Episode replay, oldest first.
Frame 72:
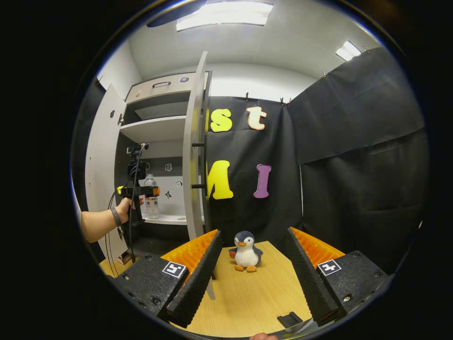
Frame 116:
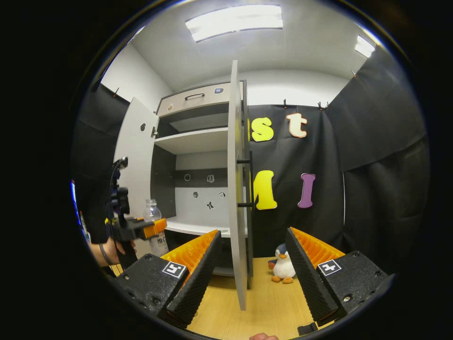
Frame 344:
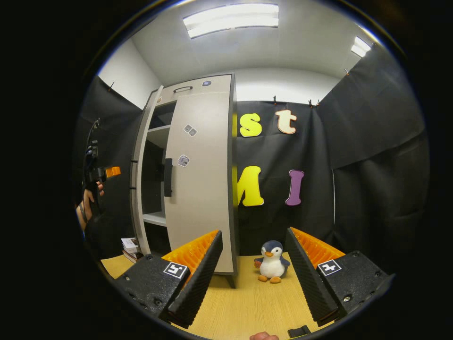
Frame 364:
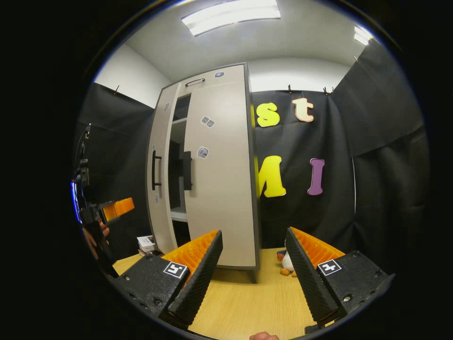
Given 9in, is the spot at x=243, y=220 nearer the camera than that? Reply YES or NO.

NO.

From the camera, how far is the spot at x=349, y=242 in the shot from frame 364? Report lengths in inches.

27.2in from the camera.

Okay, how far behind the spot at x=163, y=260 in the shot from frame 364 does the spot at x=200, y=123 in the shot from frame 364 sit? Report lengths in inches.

Just about 17.8in.

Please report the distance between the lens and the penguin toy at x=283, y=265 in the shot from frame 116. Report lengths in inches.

It's about 18.7in away.

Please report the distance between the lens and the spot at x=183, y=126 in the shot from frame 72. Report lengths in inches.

Around 25.3in.

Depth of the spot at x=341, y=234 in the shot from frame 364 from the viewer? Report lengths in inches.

About 29.0in.

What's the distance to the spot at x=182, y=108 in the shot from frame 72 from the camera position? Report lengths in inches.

It's roughly 29.1in from the lens.

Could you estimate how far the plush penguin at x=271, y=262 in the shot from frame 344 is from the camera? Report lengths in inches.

Roughly 19.1in.

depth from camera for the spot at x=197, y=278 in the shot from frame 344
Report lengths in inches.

Somewhere near 2.4in.

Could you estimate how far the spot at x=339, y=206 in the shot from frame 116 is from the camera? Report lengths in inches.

Approximately 35.5in.

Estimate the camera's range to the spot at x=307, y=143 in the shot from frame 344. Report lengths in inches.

Depth: 39.1in.

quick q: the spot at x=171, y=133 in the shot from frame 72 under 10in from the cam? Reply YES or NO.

NO.

